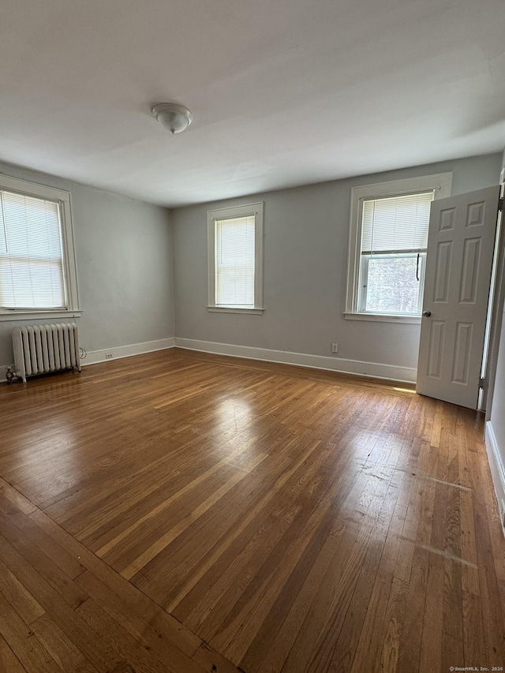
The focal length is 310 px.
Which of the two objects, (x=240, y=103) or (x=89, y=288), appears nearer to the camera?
(x=240, y=103)

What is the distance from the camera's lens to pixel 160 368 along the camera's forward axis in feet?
15.4

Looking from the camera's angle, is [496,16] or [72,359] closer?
[496,16]

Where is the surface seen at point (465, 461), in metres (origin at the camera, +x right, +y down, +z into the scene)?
(1.50, 0.88, 2.17)

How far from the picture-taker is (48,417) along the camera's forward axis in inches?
113

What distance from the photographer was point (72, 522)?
62.0 inches

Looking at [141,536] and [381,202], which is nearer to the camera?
[141,536]

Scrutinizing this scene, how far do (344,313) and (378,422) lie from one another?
194 centimetres

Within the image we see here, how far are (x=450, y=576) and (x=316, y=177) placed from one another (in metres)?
4.27

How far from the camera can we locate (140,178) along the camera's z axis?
4242 millimetres

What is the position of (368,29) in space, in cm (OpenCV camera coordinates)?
(65, -171, 173)

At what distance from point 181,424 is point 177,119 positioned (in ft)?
8.46

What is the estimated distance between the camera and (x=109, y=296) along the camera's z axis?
5098 mm

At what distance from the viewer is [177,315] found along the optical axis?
6273 millimetres

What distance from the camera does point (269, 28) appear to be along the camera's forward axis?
1.72 metres

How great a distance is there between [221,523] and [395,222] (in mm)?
3890

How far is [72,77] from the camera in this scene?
6.98ft

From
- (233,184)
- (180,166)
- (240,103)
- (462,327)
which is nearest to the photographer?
(240,103)

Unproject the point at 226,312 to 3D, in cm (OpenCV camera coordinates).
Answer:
(-46, -43, 555)

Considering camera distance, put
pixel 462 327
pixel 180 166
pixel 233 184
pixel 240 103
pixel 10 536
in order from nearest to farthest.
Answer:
pixel 10 536 < pixel 240 103 < pixel 462 327 < pixel 180 166 < pixel 233 184

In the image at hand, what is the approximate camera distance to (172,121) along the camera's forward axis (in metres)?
2.58

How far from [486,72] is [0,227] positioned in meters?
5.03

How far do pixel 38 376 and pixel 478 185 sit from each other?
593cm
